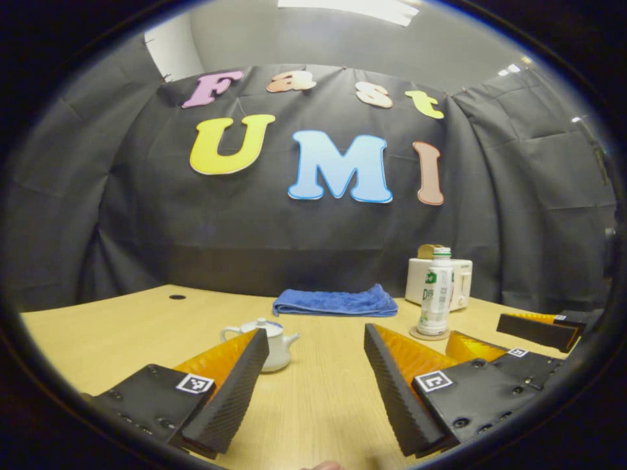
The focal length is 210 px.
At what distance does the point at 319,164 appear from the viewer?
73.1 cm

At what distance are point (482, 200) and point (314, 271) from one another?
2.981 feet

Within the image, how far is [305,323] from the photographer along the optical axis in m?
0.476

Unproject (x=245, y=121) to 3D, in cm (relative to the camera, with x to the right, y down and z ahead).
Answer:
(-28.7, -55.7, 73.6)

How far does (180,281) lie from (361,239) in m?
0.720

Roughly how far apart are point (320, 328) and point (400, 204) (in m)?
0.573

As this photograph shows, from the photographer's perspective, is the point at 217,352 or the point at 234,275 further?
the point at 234,275

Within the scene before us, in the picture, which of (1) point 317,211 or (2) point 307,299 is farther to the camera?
(1) point 317,211

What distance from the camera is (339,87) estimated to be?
0.798 meters

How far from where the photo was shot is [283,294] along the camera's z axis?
661mm

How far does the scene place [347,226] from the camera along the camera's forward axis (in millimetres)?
716

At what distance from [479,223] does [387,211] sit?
20.10 inches

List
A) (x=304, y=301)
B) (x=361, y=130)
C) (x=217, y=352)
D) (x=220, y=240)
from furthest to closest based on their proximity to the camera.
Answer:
(x=361, y=130) > (x=220, y=240) > (x=304, y=301) > (x=217, y=352)

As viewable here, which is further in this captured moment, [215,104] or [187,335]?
[215,104]

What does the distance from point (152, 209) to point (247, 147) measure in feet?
1.566

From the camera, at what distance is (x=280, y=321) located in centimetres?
48.5

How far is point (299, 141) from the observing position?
739mm

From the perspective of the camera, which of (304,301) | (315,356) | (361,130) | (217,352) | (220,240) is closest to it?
(217,352)

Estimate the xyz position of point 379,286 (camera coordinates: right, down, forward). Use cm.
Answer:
(22.0, 19.6, 65.3)

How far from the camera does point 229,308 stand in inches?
21.44

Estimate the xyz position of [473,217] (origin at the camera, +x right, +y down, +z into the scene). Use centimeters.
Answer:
(74.1, -10.0, 75.3)

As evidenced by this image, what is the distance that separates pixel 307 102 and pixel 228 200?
24.29 inches

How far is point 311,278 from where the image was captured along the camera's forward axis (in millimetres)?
702
